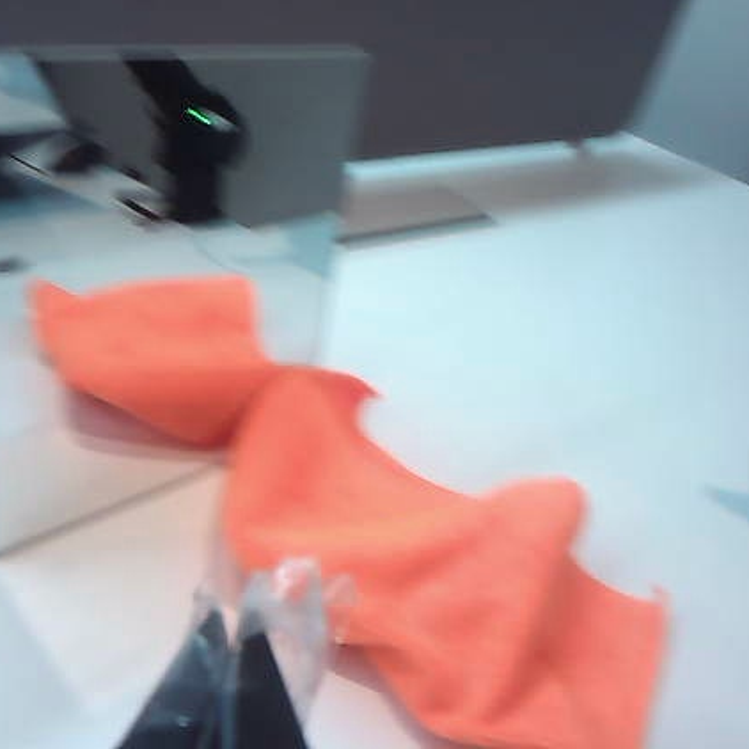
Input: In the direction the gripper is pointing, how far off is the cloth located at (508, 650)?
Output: ~16.7 cm
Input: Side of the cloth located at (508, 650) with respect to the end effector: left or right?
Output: Right
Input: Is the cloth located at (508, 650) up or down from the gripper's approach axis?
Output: Down
